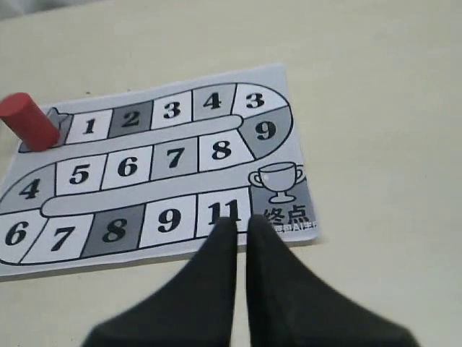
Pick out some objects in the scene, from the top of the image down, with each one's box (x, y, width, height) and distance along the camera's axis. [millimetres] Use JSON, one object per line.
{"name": "number board game mat", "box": [0, 64, 318, 211], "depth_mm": 332}
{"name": "red cylinder", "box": [0, 93, 60, 58], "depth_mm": 339}

